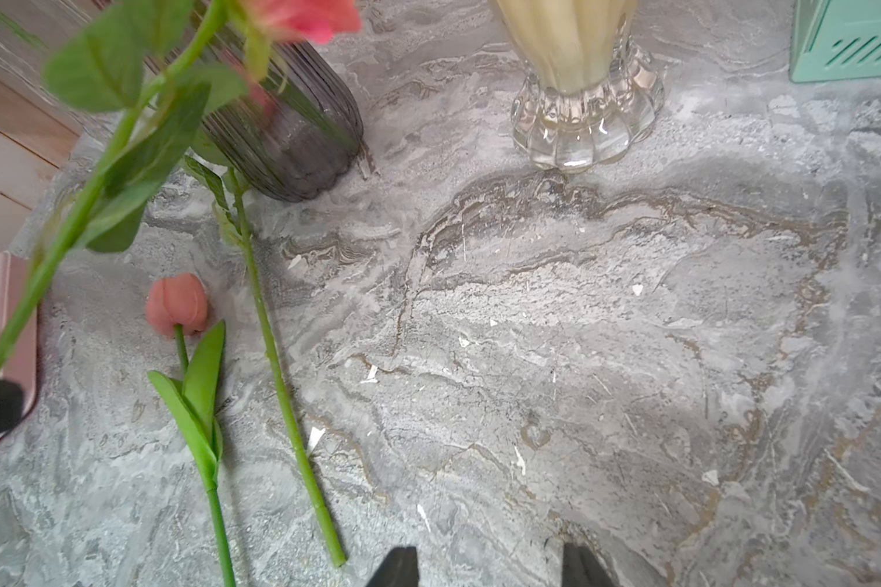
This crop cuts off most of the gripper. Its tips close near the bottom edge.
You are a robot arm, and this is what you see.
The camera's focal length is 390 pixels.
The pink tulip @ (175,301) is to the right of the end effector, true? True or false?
false
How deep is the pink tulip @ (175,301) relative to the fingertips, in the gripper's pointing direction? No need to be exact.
0.20 m
